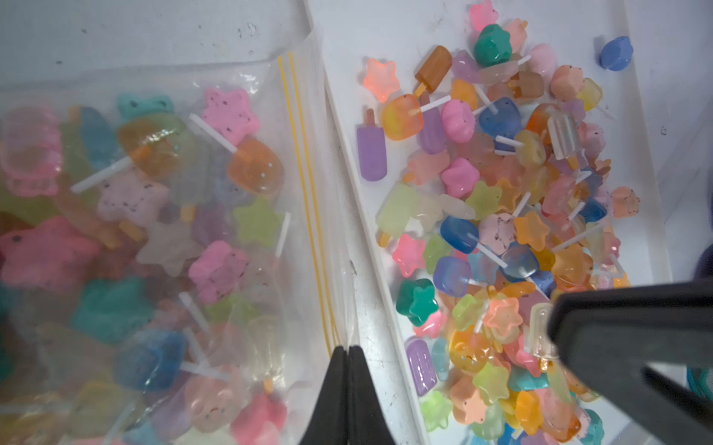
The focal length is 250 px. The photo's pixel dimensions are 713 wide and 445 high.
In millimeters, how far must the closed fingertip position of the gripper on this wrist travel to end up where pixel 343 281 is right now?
43

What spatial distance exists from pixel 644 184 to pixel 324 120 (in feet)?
0.96

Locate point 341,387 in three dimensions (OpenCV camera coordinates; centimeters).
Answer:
(-0.3, 4.6, 7.2)

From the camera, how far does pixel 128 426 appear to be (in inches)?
3.68

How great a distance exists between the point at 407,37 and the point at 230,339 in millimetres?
176

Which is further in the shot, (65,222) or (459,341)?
(459,341)

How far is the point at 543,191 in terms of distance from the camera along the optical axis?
15.5 cm

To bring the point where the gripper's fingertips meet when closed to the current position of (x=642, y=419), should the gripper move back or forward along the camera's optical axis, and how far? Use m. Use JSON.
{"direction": "back", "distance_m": 0.036}

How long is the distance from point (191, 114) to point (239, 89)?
0.02m

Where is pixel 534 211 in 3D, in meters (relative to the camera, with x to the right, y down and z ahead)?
(0.110, -0.004, 0.150)

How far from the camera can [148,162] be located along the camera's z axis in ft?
0.32

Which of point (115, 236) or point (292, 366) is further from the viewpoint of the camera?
point (292, 366)

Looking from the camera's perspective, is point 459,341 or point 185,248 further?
point 459,341

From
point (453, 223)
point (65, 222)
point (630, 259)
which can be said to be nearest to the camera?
point (65, 222)

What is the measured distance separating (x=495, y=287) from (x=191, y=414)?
0.16 metres

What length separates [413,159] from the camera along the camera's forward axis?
144 millimetres

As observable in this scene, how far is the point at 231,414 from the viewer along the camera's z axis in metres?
0.11

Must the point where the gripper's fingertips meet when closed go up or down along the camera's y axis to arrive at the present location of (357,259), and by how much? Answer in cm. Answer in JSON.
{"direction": "up", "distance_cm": 3.0}

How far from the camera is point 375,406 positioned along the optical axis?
66mm

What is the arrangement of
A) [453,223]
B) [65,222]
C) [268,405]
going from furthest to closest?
[453,223] > [268,405] > [65,222]

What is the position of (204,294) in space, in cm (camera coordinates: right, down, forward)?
(-6.3, 3.0, 10.7)

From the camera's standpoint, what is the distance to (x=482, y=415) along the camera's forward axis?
14.4 centimetres

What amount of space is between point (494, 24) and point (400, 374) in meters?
0.21

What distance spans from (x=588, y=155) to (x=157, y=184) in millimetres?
270

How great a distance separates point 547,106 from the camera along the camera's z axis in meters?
0.16

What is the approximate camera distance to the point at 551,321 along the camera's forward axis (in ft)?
0.27

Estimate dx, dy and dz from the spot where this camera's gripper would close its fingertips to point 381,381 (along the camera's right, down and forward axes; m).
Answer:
(0.017, 0.036, 0.047)
